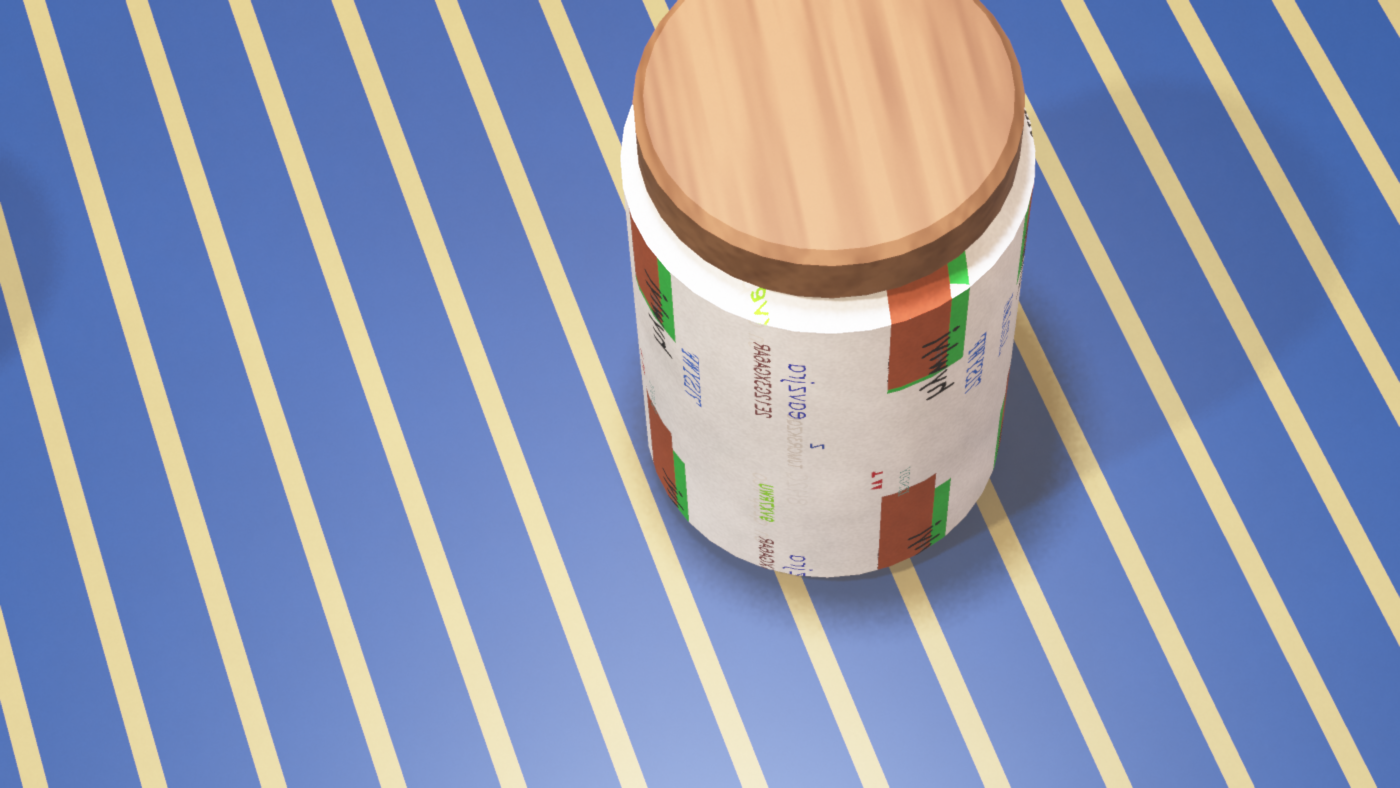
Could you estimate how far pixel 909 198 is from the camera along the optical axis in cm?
50.8

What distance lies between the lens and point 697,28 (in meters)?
0.53

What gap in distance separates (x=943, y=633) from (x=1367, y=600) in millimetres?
90

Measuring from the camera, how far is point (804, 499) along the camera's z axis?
577 millimetres

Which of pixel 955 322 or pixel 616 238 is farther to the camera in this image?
pixel 616 238

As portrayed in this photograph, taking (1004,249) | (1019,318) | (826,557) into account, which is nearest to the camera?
(1004,249)

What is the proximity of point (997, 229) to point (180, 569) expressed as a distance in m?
0.20

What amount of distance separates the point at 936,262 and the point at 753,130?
0.04m

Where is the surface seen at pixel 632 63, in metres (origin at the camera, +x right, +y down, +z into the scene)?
(-0.016, -0.078, 0.681)

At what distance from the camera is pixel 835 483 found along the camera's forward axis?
0.57 m

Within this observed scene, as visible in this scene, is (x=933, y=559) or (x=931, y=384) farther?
(x=933, y=559)

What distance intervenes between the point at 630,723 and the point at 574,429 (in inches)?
2.78

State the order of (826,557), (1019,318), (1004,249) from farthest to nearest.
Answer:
(1019,318) > (826,557) > (1004,249)

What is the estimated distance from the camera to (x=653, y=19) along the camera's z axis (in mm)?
687

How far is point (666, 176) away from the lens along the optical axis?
513 millimetres

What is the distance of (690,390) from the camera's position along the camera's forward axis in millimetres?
560

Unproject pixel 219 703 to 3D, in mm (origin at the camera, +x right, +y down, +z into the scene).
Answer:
(-101, 65, 605)

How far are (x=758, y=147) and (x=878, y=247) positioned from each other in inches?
1.16

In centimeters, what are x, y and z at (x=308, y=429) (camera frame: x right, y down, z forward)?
(-8.6, 0.8, 63.6)

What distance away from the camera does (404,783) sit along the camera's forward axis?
0.59 meters

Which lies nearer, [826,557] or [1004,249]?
[1004,249]

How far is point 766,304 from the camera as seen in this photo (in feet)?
1.70

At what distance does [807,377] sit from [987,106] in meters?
0.06
